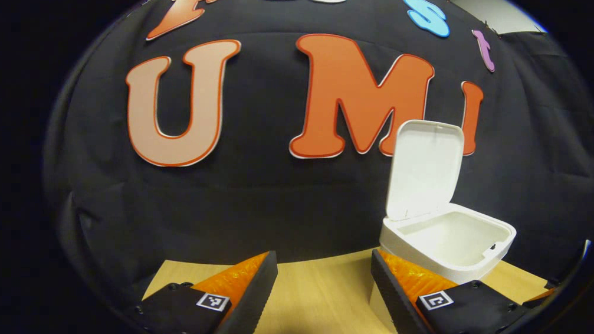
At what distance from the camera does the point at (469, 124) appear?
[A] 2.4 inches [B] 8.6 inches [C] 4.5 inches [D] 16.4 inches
[D] 16.4 inches
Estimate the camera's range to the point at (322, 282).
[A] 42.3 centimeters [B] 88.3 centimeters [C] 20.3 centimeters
[A] 42.3 centimeters
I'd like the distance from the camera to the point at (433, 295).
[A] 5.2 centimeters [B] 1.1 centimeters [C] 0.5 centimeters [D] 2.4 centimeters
[A] 5.2 centimeters
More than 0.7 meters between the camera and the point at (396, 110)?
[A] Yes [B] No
[B] No
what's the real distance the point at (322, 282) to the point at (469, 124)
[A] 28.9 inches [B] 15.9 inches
[A] 28.9 inches
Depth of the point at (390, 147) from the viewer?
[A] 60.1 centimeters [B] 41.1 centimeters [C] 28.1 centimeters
[B] 41.1 centimeters
